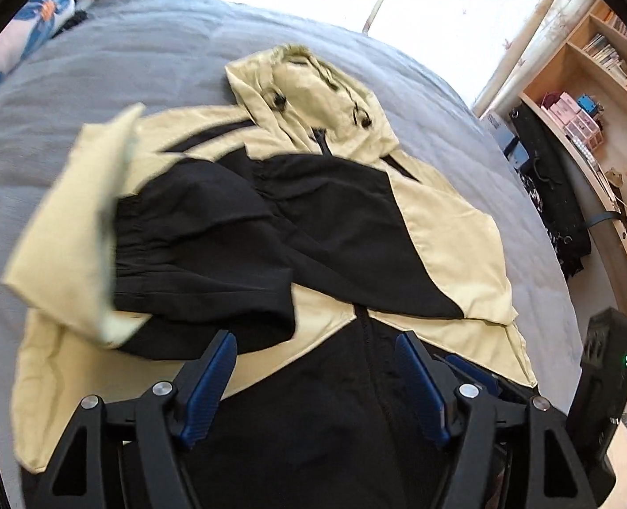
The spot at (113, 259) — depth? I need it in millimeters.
149 mm.
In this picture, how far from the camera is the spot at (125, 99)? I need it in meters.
Looks like 0.261 m.
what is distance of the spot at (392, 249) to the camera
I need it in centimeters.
Roughly 27.9 cm from the viewpoint.
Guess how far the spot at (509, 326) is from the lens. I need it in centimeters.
Depth: 30.7 cm.
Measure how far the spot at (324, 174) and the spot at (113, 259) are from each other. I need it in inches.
approx 8.7 in
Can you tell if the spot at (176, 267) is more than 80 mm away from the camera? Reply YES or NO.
YES
